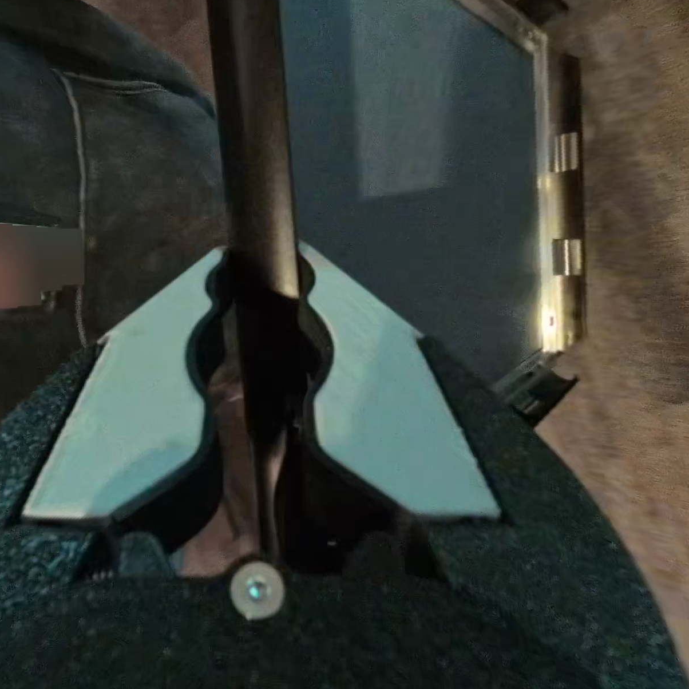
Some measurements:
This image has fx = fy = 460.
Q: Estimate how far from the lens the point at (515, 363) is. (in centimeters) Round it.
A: Roughly 35 centimeters.
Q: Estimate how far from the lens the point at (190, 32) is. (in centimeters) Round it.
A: Roughly 133 centimeters.
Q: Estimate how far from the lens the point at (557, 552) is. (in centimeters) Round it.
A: Roughly 7 centimeters.
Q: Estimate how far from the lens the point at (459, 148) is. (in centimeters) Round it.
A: Roughly 34 centimeters.
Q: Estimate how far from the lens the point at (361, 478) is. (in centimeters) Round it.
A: Roughly 7 centimeters.
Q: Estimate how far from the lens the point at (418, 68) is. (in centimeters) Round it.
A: Roughly 29 centimeters.
